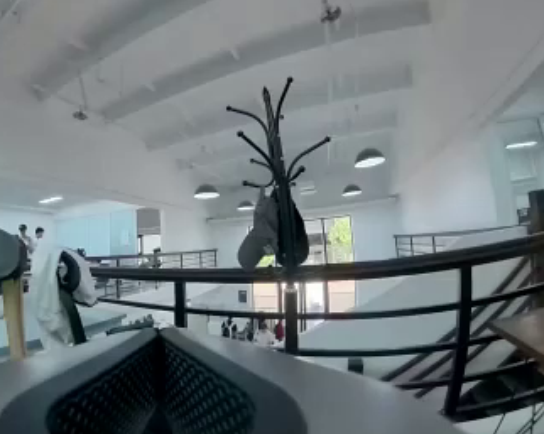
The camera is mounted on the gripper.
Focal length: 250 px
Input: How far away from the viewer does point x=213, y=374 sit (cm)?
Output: 7.4 cm
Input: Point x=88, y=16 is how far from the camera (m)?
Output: 1.770 m
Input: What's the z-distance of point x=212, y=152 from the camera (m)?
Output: 5.795 m
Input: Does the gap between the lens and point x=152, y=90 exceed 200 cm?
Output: yes
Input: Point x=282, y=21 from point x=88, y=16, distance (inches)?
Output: 90.7 in
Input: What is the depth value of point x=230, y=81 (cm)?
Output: 377.2 cm
